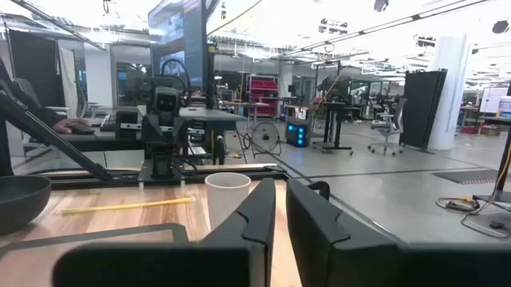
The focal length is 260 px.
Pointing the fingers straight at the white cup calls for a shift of 6.4 cm to the left and 18.5 cm down.
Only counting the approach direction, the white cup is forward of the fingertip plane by 27.8 cm.
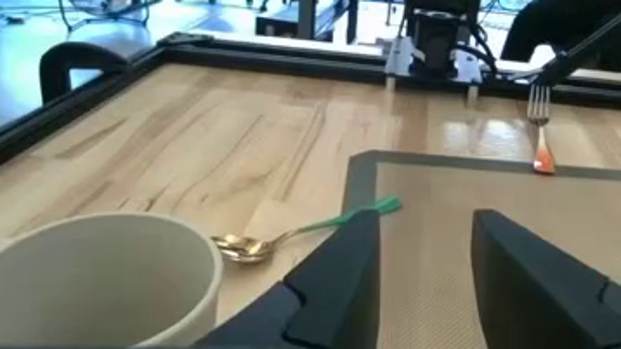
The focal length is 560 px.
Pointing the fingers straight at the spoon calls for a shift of 10.7 cm to the left and 15.0 cm down.
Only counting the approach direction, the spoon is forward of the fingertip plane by 24.7 cm.
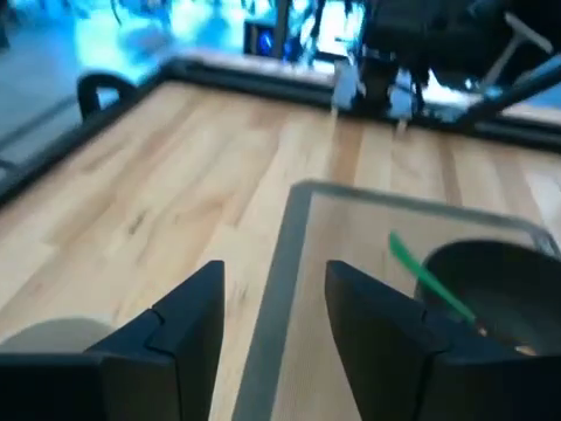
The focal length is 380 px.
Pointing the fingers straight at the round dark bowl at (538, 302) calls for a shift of 22.4 cm to the right and 11.2 cm down.
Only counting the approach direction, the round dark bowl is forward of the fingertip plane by 16.1 cm.
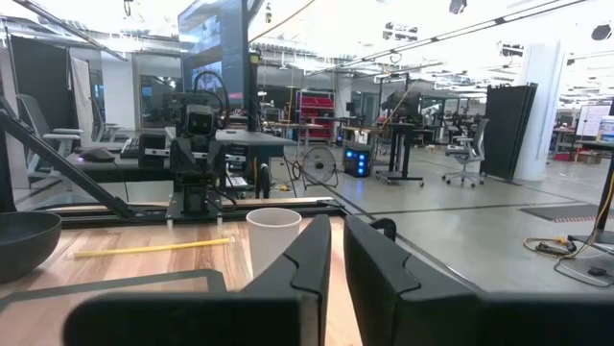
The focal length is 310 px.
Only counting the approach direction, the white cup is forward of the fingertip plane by 34.6 cm.
